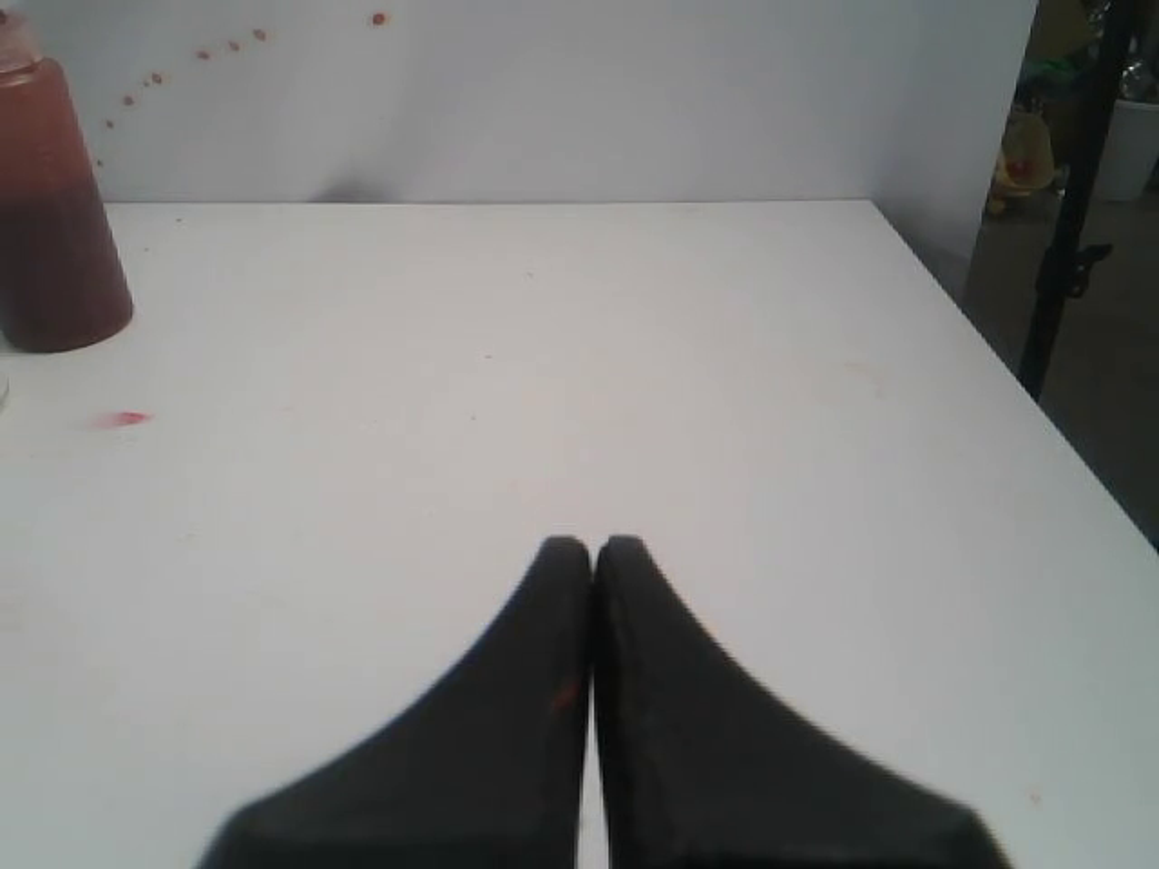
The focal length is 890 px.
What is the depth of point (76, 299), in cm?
49.6
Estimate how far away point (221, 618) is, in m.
0.344
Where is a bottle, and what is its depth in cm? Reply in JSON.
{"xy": [57, 218], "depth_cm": 47.0}
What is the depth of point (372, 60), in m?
0.641
